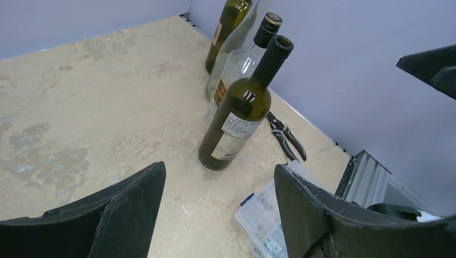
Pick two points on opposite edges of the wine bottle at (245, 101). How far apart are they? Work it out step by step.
Real span ≈ 6.9 cm
Endpoints: (227, 90), (266, 115)
Span in the image = √((266 - 227)² + (115 - 90)²) = 46 px
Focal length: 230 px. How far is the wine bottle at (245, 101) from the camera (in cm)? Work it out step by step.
Distance = focal length × real span / span in the image = 230 × 6.9 / 46 = 34.5 cm
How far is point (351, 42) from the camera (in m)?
0.566
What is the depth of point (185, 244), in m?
0.386
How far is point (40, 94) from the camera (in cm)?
44.5
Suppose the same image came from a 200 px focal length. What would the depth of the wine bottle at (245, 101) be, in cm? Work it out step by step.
Distance = focal length × real span / span in the image = 200 × 6.9 / 46 = 30.0 cm
